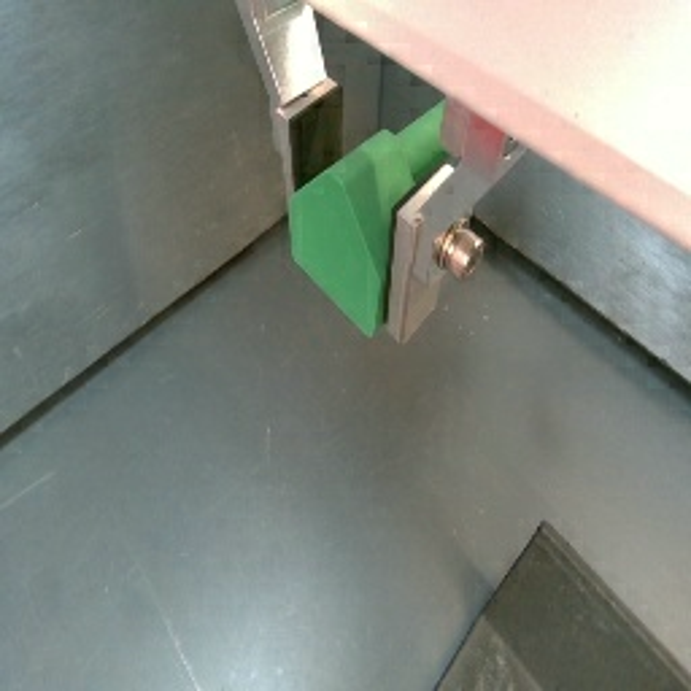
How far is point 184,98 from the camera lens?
0.249 metres

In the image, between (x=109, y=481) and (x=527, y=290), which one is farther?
(x=527, y=290)

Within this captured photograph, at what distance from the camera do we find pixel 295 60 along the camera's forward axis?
12.4 cm

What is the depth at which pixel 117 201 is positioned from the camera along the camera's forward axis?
0.235 m

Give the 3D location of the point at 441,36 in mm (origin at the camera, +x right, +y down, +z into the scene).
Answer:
(18, -41, 74)

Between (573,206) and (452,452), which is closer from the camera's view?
(452,452)

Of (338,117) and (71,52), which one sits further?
(71,52)

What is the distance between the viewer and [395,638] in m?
0.179

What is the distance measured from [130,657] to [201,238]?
170mm

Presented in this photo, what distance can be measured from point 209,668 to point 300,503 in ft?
0.212

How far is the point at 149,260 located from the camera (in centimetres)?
24.6

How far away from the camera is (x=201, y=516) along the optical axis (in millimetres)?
204

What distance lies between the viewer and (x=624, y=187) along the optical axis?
2.40 inches

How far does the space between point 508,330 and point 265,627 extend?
0.591ft

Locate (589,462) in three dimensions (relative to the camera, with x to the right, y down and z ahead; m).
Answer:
(0.129, 0.045, 0.213)

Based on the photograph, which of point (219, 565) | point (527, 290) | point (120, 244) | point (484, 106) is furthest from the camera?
point (527, 290)

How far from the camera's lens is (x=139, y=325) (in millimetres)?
246

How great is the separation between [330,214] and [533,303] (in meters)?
0.183

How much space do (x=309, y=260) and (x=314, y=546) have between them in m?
0.106

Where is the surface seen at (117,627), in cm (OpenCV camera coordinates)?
(-9.6, 9.3, 18.2)

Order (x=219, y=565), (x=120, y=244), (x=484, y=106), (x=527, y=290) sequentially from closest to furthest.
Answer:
(x=484, y=106)
(x=219, y=565)
(x=120, y=244)
(x=527, y=290)

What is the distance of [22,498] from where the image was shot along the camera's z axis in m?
0.209

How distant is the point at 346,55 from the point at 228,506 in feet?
0.798
